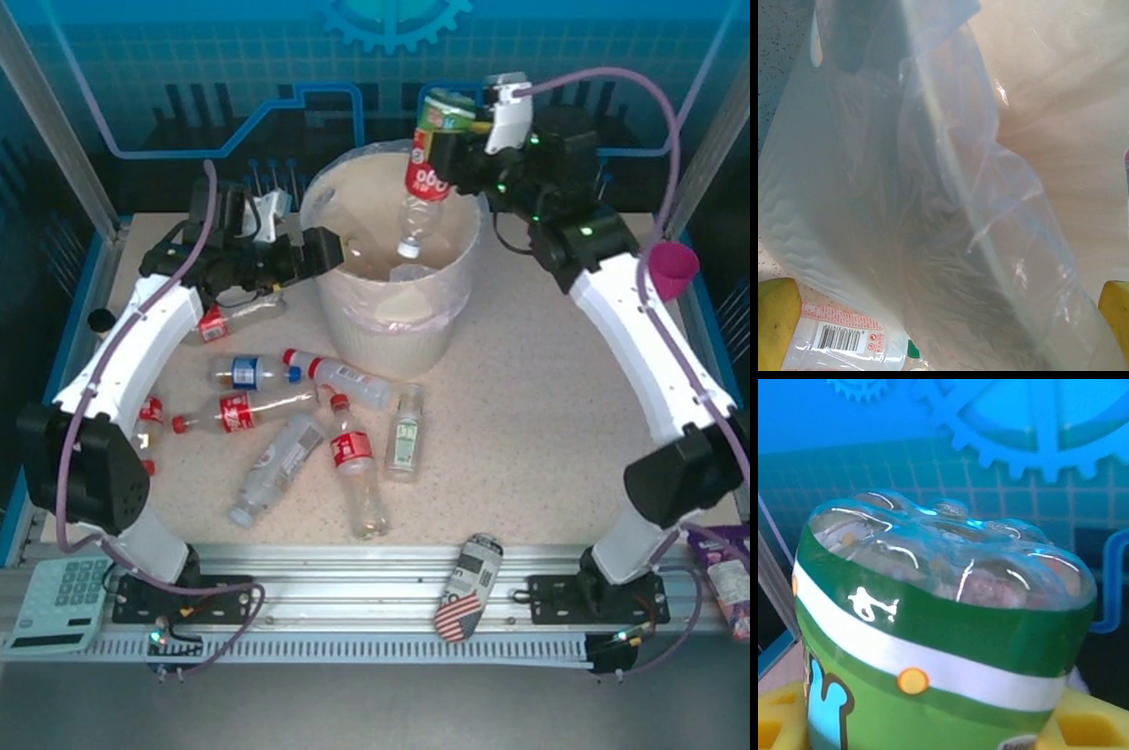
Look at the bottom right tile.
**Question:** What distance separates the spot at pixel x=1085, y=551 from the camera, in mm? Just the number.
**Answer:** 433

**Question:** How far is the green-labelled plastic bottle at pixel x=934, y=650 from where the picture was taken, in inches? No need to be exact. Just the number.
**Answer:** 2

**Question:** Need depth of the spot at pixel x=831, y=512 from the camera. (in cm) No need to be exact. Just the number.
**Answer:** 8

